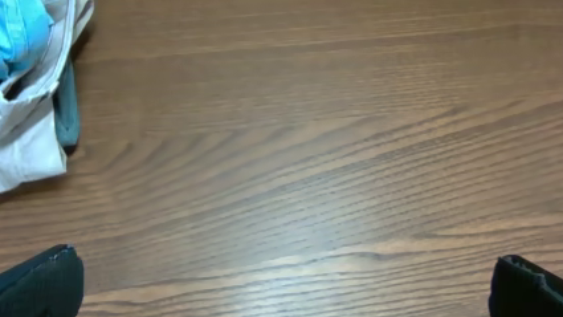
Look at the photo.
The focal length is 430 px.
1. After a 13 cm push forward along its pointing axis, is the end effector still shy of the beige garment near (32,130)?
yep
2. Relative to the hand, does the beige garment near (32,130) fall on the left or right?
left
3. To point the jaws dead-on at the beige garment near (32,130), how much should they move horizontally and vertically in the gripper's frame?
left by 18.6 cm, then down by 7.3 cm
